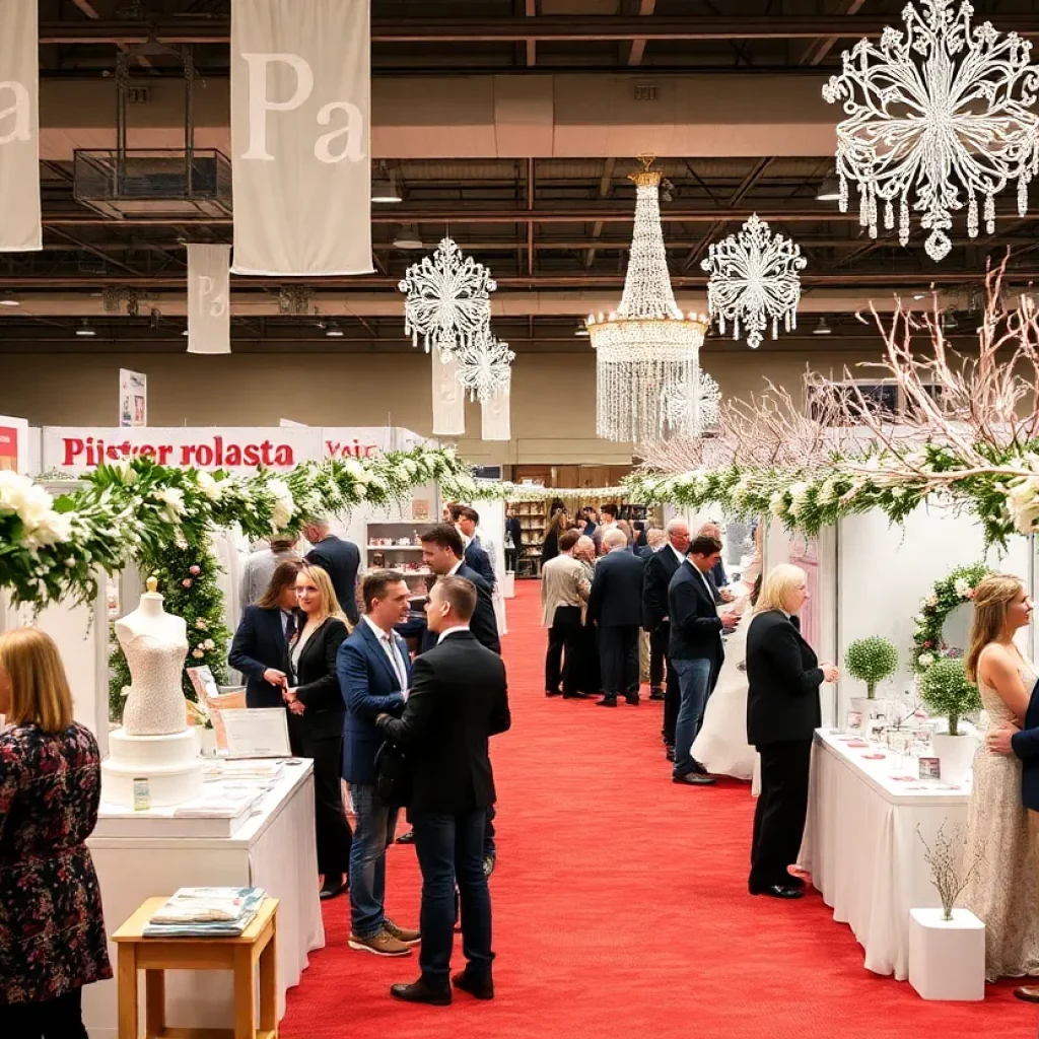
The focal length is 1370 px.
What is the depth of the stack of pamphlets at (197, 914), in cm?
397.9
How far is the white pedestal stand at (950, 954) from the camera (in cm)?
478.5
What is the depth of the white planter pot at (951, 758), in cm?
525.0
